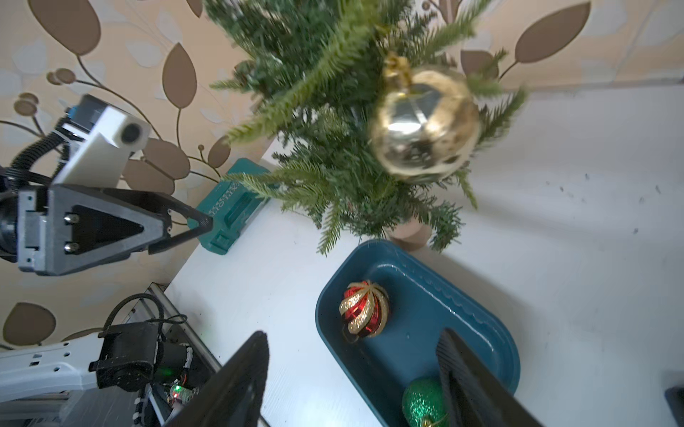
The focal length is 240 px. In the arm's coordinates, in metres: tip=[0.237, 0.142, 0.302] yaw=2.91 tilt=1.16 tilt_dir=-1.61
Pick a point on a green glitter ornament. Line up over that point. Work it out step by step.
Green glitter ornament: at (421, 402)
Spot straight below the gripper: (443, 389)
Gap right in the image ≈ -0.023 m
Gap up in the image ≈ -0.014 m
Image right, in the arm's axes = (cos(yaw), sin(yaw)) = (cos(2.91), sin(2.91)) = (-0.973, 0.230)
Image up, in the arm's axes = (-sin(yaw), cos(yaw)) = (-0.230, -0.973)
Move = gap right * image right + gap up * image up = -0.023 * (-0.973, 0.230) + (-0.014) * (-0.230, -0.973) = (0.026, 0.008) m
Target = tip + move = (0.237, 0.142) + (0.026, 0.008) = (0.263, 0.150) m
Distance to move = sqrt(0.026^2 + 0.008^2) = 0.027 m
Lined up already (within 0.02 m)? 0.027 >= 0.02, so no
